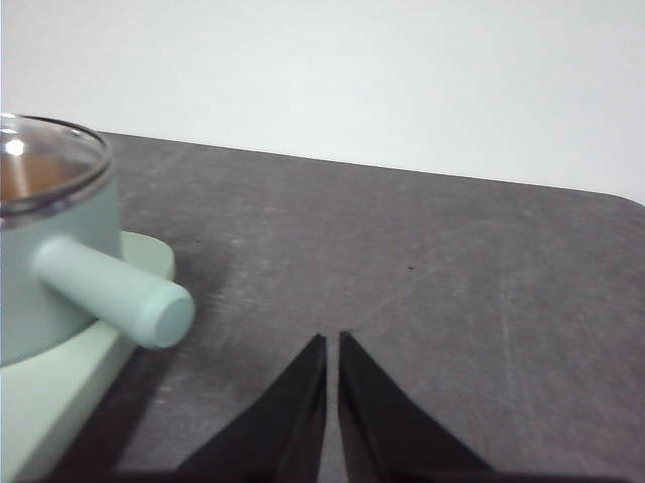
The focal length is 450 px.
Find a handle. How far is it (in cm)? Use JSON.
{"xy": [148, 307], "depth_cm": 20.1}
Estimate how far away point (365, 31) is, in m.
0.638
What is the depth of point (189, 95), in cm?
70.6
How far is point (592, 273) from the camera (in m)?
0.510
